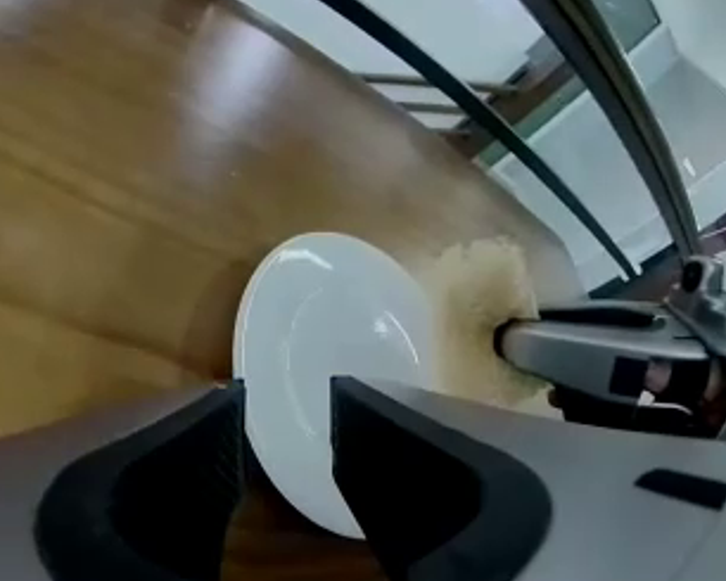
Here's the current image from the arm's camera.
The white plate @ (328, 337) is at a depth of eighteen centimetres.
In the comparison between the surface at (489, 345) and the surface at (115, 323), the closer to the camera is the surface at (115, 323).
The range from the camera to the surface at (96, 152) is thirteen centimetres.
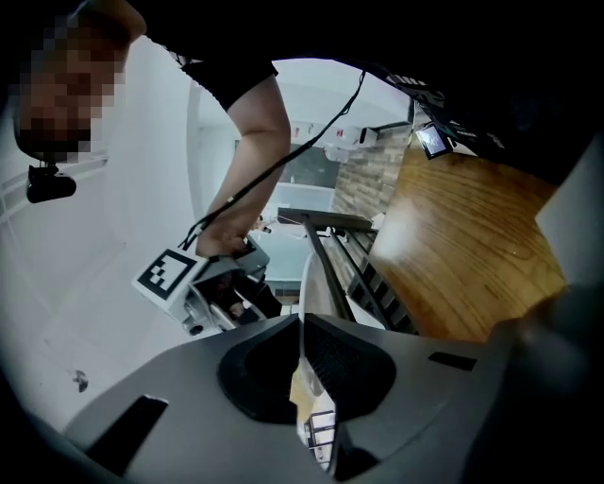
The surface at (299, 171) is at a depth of three hundred five centimetres.
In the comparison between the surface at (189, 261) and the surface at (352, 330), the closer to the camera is the surface at (352, 330).
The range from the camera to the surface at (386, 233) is sixty-seven centimetres.
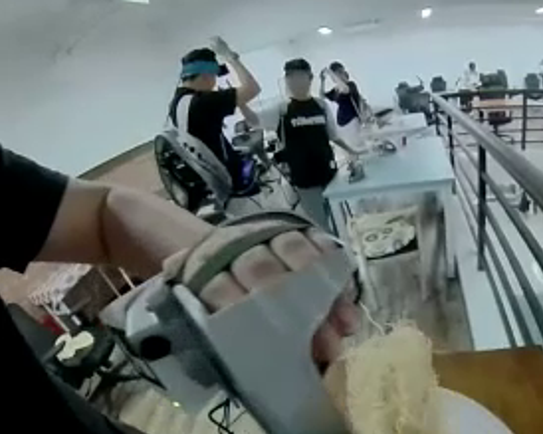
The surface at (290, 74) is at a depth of two hundred nineteen centimetres.
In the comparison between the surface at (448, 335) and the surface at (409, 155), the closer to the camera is the surface at (448, 335).
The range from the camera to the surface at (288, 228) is seventeen centimetres.
